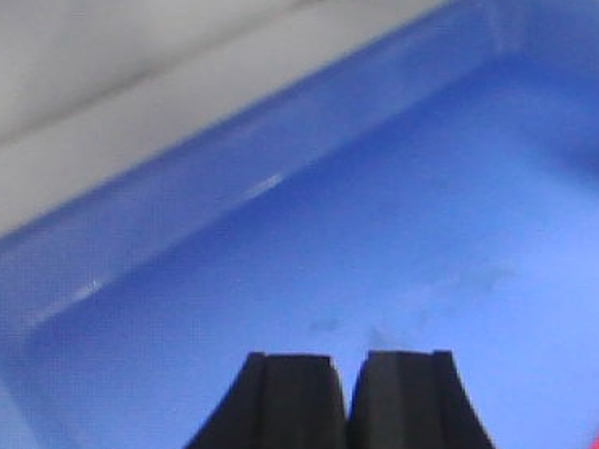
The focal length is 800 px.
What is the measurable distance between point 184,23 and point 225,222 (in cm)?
18.9

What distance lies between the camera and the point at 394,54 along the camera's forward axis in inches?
15.02

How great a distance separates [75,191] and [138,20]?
0.125m

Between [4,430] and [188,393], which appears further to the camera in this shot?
[188,393]

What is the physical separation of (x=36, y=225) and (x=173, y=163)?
0.059m

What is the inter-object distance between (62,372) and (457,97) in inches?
8.64

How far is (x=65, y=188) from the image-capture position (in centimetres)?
40.4

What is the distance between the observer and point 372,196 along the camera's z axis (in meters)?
0.338

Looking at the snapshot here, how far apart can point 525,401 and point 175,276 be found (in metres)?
0.148

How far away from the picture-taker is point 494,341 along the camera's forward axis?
26.4cm

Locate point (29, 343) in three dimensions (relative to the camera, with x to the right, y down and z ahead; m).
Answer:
(-0.101, 0.045, 0.310)

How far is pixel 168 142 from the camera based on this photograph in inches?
16.41

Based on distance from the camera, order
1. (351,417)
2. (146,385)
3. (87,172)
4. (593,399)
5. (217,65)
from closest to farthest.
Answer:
(351,417) → (593,399) → (146,385) → (87,172) → (217,65)

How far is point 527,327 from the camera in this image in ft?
0.872

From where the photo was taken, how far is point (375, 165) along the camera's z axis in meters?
0.355

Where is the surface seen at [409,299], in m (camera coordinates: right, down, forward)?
(0.040, 0.027, 0.287)

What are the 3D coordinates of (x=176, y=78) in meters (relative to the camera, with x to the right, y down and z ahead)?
(-0.072, -0.086, 0.474)

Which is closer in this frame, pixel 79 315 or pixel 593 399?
pixel 593 399

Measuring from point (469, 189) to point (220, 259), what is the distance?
4.22 inches

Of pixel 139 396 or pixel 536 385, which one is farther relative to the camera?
pixel 139 396

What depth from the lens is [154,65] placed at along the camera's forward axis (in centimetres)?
48.6

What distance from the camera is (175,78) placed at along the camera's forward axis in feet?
1.556

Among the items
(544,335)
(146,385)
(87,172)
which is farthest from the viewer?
(87,172)
